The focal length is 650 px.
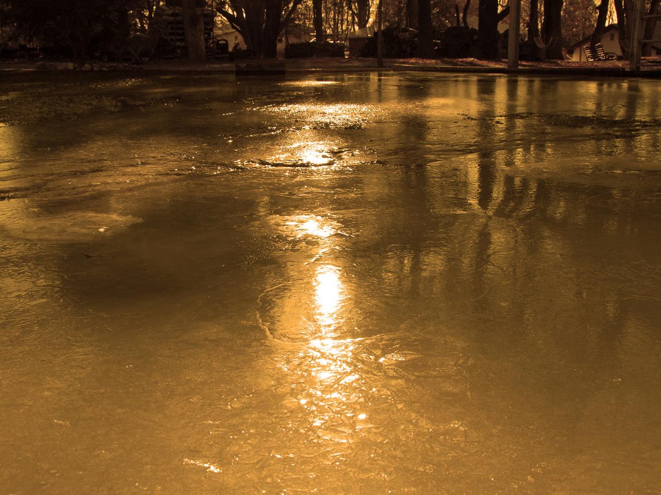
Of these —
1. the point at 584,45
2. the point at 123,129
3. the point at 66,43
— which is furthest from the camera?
the point at 584,45

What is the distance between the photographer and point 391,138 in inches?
286

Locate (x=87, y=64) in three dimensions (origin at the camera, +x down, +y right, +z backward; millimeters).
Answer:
(-7018, -9315, -25109)

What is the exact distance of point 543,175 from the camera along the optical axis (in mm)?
5285

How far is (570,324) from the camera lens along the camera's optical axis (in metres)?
2.57

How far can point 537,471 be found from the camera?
1.71 meters

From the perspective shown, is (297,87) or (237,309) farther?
(297,87)

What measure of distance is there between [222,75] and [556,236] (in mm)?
19094

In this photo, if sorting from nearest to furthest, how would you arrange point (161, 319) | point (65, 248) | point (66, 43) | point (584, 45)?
point (161, 319) → point (65, 248) → point (66, 43) → point (584, 45)

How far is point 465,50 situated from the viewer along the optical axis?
32.2m

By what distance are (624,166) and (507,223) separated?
219 centimetres

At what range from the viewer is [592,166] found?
5586mm

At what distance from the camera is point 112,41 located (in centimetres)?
2884

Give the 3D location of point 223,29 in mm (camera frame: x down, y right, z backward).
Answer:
(-25253, -12373, -75625)

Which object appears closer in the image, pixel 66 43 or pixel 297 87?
pixel 297 87

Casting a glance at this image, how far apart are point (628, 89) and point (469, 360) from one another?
42.0ft

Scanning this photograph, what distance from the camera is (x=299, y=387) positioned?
2129mm

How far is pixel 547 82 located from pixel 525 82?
577 mm

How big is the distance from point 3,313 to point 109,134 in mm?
5606

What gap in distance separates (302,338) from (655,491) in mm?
1273

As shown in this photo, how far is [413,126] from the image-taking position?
8227 millimetres

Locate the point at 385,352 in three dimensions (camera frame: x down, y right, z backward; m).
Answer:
(0.38, 0.20, -2.35)

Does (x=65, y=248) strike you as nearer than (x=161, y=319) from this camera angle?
No
